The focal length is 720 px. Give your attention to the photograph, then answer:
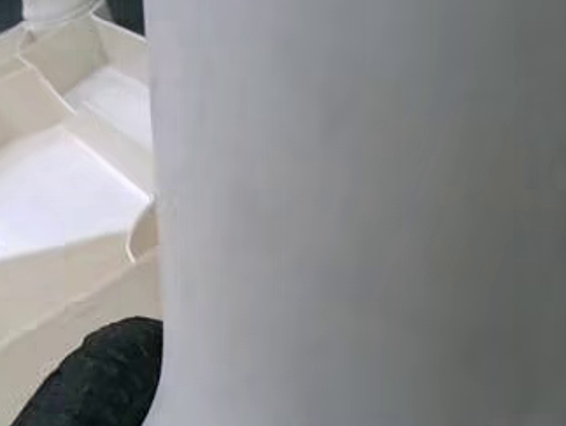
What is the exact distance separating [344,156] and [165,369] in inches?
1.12

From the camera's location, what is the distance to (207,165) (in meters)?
0.059

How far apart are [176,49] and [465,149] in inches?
0.98

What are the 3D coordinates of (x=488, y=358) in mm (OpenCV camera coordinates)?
(16, 11, 55)

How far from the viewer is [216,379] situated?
0.059m

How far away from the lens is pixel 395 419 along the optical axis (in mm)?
54

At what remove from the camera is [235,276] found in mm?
57

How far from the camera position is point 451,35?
0.053m

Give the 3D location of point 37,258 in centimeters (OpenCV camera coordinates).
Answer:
(-6.7, 1.3, 19.7)

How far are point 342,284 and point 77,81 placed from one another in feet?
1.064

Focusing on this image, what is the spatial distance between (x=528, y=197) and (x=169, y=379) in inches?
1.40

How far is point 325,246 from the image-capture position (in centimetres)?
5.4

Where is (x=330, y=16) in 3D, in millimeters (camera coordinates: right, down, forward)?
(3, -14, 54)

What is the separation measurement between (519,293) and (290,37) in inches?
1.05

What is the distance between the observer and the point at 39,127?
1.102 ft

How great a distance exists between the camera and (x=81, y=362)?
0.075 m

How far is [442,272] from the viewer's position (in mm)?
54
